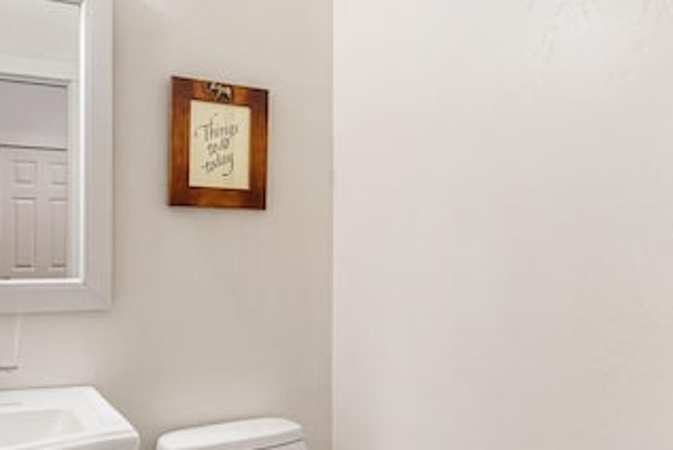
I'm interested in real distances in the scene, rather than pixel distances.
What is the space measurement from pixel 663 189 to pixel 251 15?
1.17 metres

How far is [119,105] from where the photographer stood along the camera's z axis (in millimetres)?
1568

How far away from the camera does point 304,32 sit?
6.27ft

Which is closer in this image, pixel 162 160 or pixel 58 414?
pixel 58 414

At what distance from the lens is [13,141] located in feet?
4.68

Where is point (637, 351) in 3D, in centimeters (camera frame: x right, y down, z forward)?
(51, 22, 116)

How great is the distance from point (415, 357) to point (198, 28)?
3.49 feet

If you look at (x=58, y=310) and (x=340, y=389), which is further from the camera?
(x=340, y=389)

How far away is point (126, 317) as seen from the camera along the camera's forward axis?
154cm

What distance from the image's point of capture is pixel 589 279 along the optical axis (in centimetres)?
124

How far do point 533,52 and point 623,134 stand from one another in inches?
11.0

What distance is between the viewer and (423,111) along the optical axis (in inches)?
64.0

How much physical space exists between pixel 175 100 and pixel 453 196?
0.76m

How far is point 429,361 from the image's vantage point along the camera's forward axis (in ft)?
5.13

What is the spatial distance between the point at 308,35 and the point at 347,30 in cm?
11

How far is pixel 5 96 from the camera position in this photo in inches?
56.1

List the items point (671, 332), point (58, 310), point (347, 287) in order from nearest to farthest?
1. point (671, 332)
2. point (58, 310)
3. point (347, 287)

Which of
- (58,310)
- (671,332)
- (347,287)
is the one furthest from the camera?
(347,287)

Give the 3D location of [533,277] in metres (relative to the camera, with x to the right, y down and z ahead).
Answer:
(0.39, 0.11, 1.34)

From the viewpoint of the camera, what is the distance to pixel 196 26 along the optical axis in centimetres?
170

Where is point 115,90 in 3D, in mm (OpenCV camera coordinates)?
(-585, -353, 1564)

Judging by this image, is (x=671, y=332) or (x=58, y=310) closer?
(x=671, y=332)

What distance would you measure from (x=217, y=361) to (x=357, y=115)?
2.68 ft
